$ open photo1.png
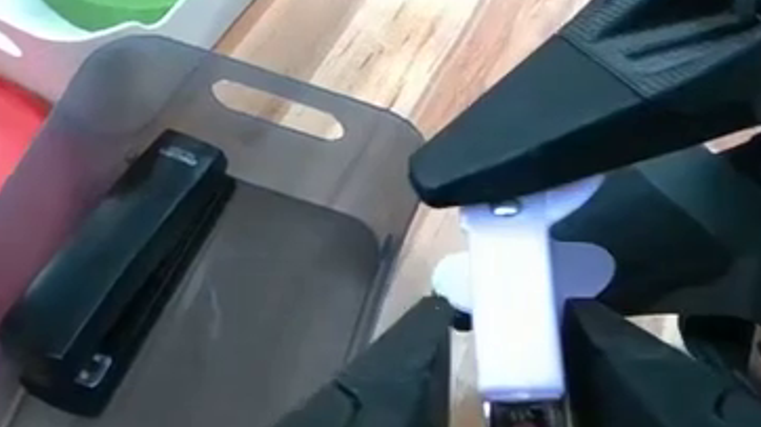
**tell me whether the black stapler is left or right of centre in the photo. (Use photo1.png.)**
left

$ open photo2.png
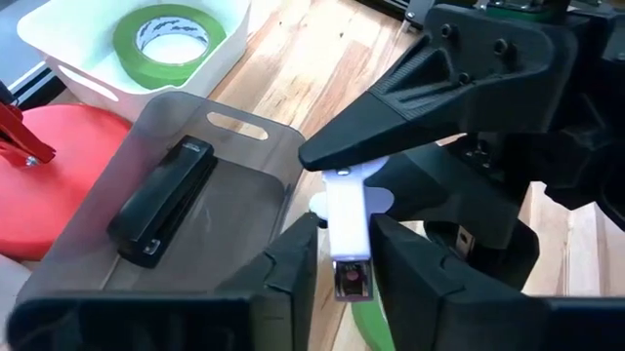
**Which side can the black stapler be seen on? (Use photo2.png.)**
left

